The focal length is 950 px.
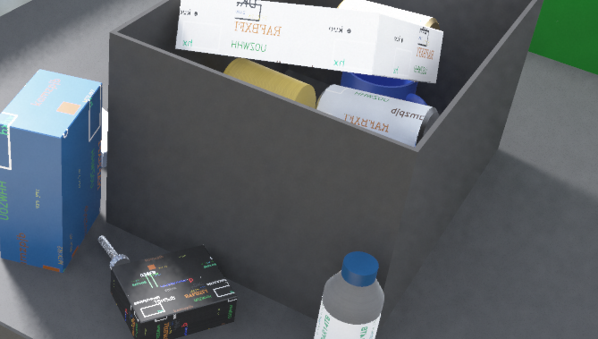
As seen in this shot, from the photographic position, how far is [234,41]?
0.894 m

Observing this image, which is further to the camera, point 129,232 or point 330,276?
point 129,232

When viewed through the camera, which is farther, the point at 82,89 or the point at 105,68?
the point at 105,68

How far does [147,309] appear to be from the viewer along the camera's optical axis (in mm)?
841

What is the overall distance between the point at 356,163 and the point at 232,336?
0.680ft

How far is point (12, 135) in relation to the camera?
0.827 metres

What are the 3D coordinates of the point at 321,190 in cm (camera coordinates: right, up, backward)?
(1.9, -1.8, -82.5)

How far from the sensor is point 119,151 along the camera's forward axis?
919 mm

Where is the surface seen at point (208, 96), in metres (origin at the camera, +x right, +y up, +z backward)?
(-0.079, 0.064, -0.833)

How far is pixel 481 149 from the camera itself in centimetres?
106.5

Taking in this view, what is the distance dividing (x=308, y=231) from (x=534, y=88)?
0.592 meters

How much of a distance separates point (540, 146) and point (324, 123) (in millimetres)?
505

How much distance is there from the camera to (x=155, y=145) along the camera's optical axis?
2.928ft

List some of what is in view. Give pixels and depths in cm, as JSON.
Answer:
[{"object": "bolt", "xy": [113, 253], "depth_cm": 92.3}, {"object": "bottle", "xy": [349, 316], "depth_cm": 80.6}, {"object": "box", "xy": [48, 169], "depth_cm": 84.0}]

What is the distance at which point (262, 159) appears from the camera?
2.753ft

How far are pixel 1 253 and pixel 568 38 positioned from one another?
862 mm

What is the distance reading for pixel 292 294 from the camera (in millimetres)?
903

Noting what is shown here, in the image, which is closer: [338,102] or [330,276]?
[330,276]
